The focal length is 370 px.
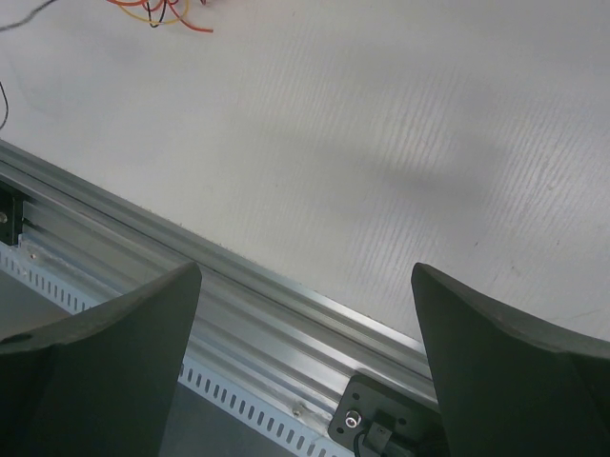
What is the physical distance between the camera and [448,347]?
112mm

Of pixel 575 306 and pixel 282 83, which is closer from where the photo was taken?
pixel 575 306

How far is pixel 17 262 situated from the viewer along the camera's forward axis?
449mm

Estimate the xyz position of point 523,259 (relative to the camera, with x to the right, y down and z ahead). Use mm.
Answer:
(141, 17, 239)

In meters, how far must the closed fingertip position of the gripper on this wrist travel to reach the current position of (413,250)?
0.14

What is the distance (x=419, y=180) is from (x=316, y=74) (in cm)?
10.5

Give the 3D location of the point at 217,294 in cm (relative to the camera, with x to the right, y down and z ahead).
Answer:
(-8.2, 5.7, 34.6)

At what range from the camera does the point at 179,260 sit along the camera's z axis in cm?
35.4

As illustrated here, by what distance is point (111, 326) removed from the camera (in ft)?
0.28

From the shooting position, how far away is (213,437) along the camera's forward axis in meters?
0.39

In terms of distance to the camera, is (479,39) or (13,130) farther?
(13,130)

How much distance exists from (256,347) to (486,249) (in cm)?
21.3

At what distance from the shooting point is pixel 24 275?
1.479 feet

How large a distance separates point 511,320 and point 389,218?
0.598 feet

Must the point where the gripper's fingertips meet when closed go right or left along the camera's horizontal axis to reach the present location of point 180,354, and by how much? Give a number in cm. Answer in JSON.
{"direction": "left", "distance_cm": 4.2}

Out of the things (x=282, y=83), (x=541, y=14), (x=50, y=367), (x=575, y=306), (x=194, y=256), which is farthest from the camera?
(x=194, y=256)

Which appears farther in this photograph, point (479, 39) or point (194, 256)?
point (194, 256)

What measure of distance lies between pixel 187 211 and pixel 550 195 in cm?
28.0

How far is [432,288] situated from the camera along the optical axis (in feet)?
0.42

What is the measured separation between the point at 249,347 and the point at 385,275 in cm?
15.0

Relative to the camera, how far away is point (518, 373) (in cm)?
7.5

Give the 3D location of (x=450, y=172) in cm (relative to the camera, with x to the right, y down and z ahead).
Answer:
(9.5, -4.0, 24.5)

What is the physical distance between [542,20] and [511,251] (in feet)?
0.45

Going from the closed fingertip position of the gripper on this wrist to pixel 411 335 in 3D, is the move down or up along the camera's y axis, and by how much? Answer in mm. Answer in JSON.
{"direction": "down", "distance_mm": 60}

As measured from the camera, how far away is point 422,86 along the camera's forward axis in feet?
0.79

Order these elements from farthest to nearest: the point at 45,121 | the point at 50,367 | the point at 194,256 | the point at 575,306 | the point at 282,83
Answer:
the point at 45,121, the point at 194,256, the point at 282,83, the point at 575,306, the point at 50,367

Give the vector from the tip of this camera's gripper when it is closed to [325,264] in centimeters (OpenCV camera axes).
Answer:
(1.7, 0.7, 14.5)
